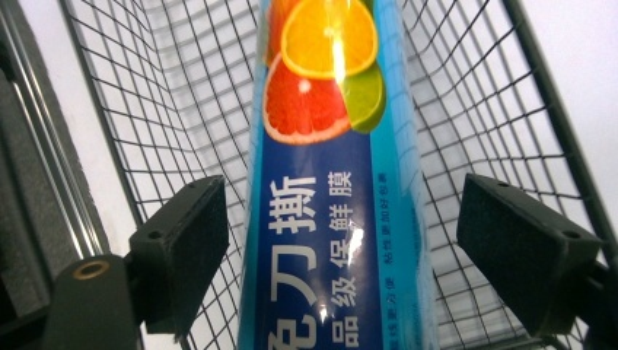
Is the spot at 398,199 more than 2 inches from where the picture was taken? yes
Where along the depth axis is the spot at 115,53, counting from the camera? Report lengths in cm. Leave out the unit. 21.1
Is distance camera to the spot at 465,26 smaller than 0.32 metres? yes
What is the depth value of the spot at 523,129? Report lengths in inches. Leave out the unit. 6.5
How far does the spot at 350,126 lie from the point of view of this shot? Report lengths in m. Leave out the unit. 0.085
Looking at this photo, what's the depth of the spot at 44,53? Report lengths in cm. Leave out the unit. 22.4
